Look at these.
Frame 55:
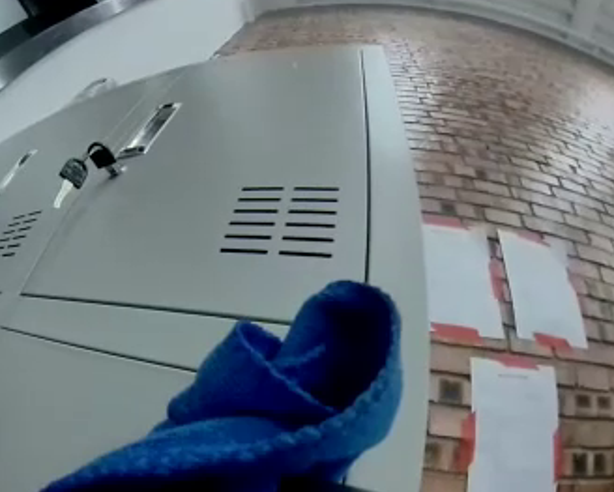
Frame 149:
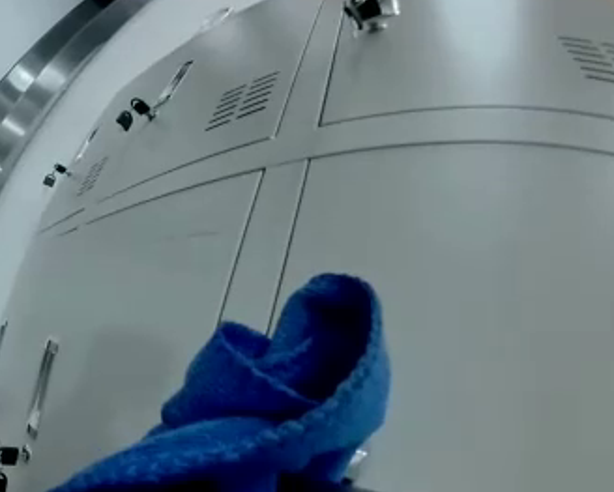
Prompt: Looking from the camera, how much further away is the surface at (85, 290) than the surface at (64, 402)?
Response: Roughly 6.2 centimeters.

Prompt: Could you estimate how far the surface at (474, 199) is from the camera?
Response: Roughly 12.8 centimeters.

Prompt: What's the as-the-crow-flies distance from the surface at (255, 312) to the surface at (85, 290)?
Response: Roughly 20.6 centimeters.

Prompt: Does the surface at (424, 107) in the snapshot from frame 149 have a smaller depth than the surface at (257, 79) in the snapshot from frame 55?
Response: Yes.

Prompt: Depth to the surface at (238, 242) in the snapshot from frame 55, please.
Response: Roughly 17.1 centimeters.

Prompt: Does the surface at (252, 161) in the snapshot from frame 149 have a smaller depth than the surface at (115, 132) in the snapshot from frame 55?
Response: Yes.

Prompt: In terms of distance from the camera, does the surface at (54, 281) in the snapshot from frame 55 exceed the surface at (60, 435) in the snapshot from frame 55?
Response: Yes.

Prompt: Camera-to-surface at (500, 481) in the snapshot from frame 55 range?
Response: Roughly 37.3 centimeters.

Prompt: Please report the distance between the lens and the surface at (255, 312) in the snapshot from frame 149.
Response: Roughly 13.6 centimeters.

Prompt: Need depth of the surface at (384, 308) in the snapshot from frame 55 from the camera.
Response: Roughly 8.0 centimeters.

